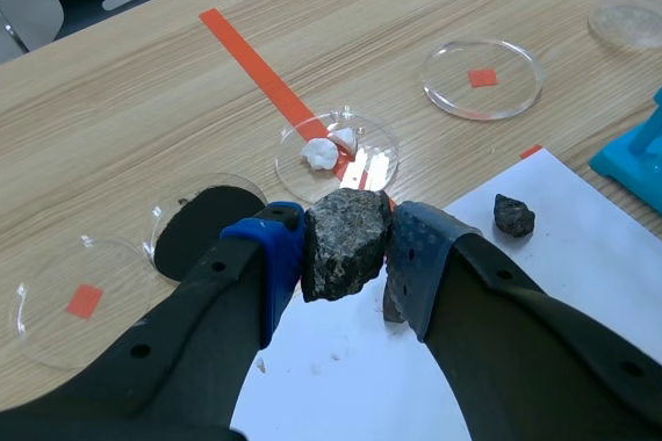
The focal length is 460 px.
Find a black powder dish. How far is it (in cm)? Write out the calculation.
Position in the image: (194, 228)
Edge pixels: (153, 262), (239, 186)
Size in the image = sqrt((239 - 153)**2 + (262 - 186)**2) = 115 px
True size ~ 8.0 cm
Distance from the camera = focal length * true size / size in the image = 460 * 8.0 / 115 = 32.0 cm
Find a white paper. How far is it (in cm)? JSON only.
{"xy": [352, 407], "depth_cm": 24.6}
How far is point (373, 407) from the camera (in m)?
0.245
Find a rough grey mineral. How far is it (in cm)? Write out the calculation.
Position in the image: (350, 224)
Edge pixels: (343, 296), (350, 190)
Size in the image = sqrt((350 - 343)**2 + (296 - 190)**2) = 106 px
True size ~ 3.2 cm
Distance from the camera = focal length * true size / size in the image = 460 * 3.2 / 106 = 13.9 cm
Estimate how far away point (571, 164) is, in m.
0.319
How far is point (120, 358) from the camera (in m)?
0.074
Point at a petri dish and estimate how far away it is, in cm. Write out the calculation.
Position in the image: (475, 79)
Edge pixels: (423, 80), (542, 80)
Size in the image = 542 - 423 = 119 px
True size ~ 9.4 cm
Distance from the camera = focal length * true size / size in the image = 460 * 9.4 / 119 = 36.3 cm
